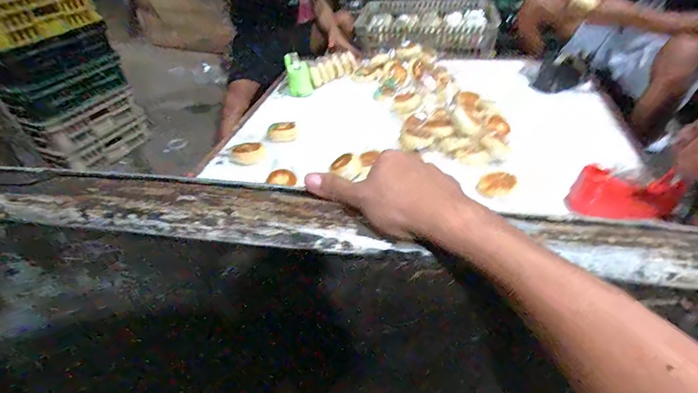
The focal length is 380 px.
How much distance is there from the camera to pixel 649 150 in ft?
4.657

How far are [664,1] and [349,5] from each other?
1.786 meters

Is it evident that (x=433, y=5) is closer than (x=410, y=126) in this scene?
No

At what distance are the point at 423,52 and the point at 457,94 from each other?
327 millimetres

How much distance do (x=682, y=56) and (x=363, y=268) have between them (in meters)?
1.580

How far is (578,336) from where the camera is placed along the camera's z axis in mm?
200

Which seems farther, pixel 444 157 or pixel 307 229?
pixel 444 157

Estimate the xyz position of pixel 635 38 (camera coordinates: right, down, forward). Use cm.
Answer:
(111.9, -61.7, 146.7)

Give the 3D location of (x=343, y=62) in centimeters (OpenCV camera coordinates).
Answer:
(-2.7, -60.9, 170.2)

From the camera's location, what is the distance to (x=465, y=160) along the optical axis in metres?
1.062

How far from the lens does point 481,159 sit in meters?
1.048

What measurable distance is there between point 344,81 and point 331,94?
0.094 m

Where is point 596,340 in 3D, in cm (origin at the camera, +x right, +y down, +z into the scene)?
(12.9, 7.5, 19.6)

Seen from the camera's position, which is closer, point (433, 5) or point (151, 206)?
point (151, 206)

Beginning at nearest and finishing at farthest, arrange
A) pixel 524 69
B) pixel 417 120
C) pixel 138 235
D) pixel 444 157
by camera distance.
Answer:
pixel 138 235, pixel 444 157, pixel 417 120, pixel 524 69

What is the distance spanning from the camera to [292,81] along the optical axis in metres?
1.736

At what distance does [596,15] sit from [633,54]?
21.0 centimetres

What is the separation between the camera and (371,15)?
2.124 metres

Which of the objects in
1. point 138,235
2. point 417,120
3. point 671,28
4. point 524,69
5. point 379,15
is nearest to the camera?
point 138,235

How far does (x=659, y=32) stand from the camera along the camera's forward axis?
1.409 meters

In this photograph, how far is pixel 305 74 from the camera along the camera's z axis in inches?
66.56

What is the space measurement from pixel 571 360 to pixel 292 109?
1.624m

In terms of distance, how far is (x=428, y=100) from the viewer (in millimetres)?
1478
